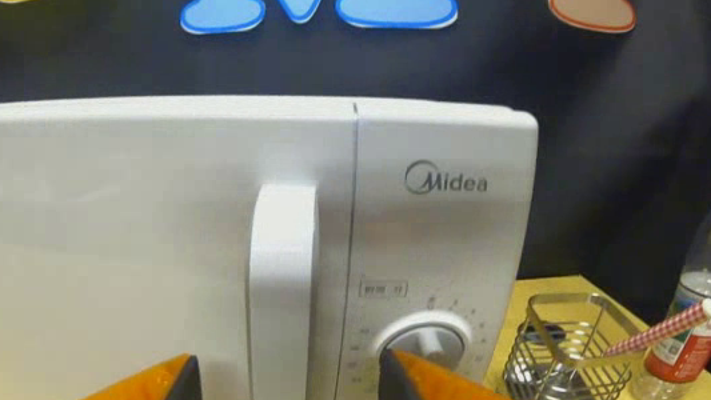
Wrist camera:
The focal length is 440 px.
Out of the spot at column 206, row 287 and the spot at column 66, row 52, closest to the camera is the spot at column 206, row 287.
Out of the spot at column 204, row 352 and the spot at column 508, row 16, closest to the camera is the spot at column 204, row 352.
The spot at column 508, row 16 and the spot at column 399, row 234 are 44cm apart.
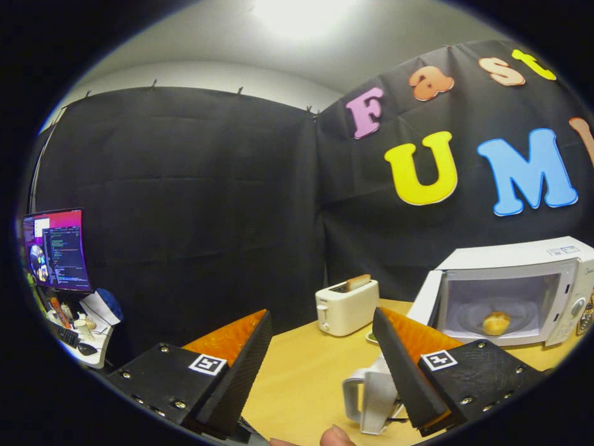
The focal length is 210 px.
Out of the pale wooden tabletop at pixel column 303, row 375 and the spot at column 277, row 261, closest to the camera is the pale wooden tabletop at pixel column 303, row 375.
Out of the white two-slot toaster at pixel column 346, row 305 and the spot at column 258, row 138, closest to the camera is the white two-slot toaster at pixel column 346, row 305.
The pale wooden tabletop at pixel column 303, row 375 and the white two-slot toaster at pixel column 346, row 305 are 25cm apart.
